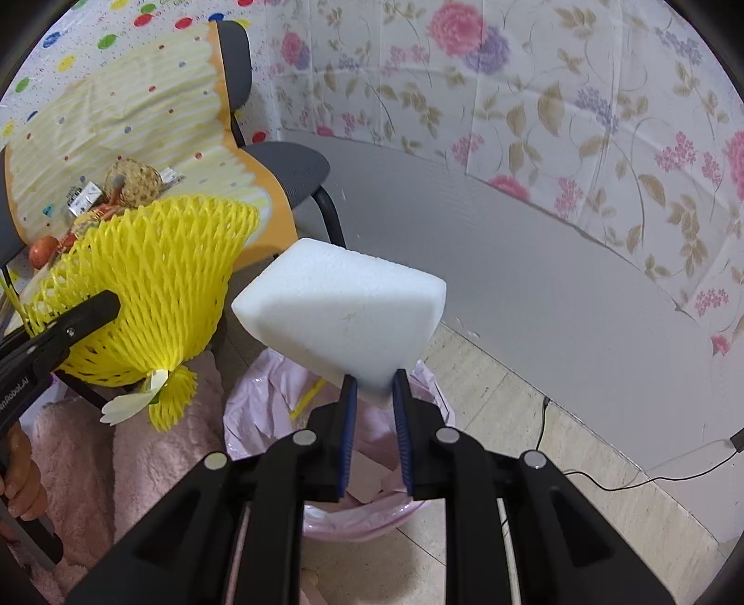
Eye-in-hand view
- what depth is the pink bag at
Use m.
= 0.345
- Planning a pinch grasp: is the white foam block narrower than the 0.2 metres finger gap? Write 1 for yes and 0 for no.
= 1
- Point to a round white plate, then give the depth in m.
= Round white plate not visible
